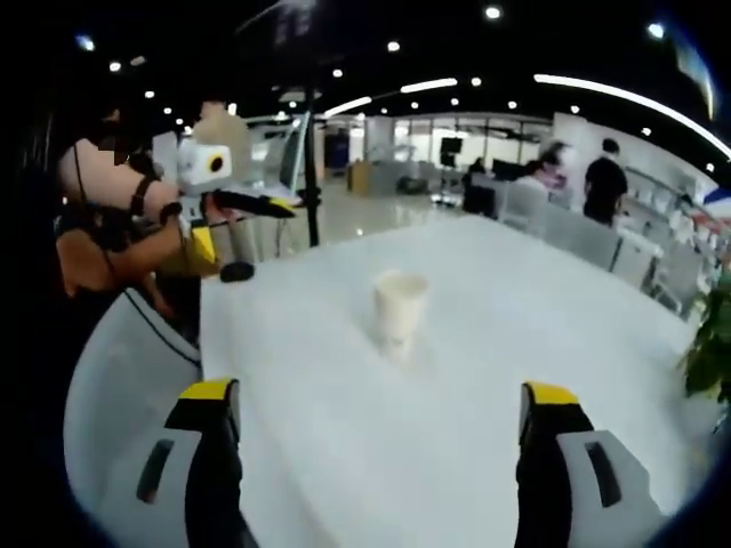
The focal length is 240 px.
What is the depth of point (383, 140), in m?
4.93
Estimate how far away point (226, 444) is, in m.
0.05
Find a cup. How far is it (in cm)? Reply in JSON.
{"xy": [402, 320], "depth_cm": 31.0}
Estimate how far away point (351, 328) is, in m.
0.40
